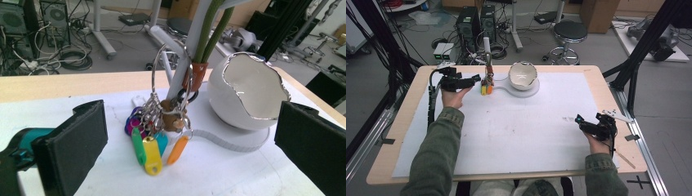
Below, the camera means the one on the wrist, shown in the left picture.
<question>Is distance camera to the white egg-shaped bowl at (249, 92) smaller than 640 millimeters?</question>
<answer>yep</answer>
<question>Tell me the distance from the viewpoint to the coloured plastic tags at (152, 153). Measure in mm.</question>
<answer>221 millimeters</answer>
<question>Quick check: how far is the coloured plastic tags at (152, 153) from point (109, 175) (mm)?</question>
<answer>54 millimeters</answer>
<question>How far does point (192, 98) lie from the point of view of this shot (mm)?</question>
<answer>206 millimeters</answer>
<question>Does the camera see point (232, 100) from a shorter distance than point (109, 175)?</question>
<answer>nope</answer>
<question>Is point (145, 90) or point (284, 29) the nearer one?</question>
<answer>point (145, 90)</answer>
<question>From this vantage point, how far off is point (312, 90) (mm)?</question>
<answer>1792 millimeters</answer>
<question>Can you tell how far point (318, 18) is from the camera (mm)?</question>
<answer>3032 millimeters</answer>
